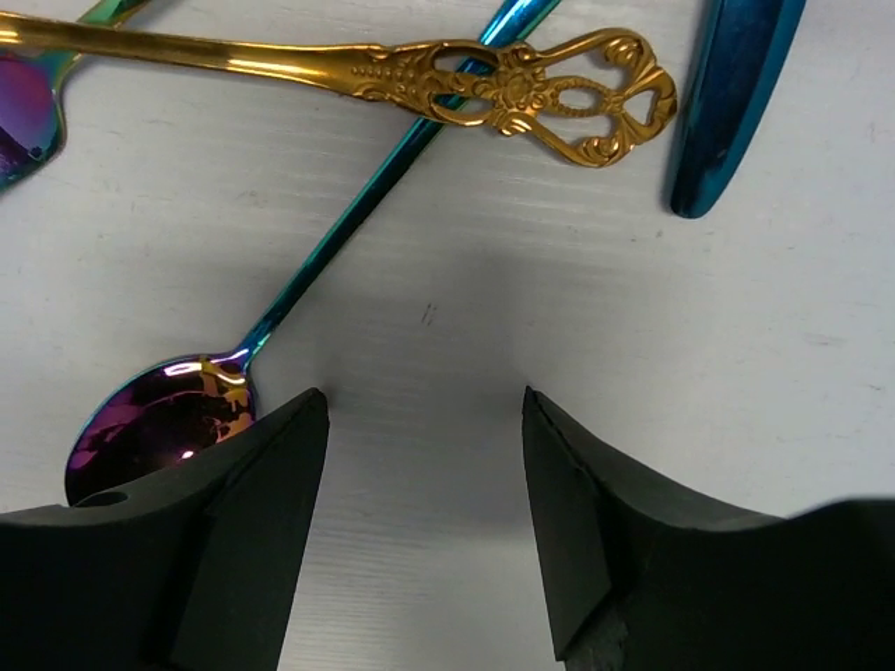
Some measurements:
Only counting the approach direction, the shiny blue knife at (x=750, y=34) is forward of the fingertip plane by 31 mm.
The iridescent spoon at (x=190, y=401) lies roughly 60 mm from the fingertips.
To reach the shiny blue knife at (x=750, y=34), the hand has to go right.
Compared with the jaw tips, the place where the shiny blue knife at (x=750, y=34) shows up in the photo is higher.
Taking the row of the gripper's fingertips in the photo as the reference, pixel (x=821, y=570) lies below it.
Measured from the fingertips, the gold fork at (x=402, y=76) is 81 mm away.
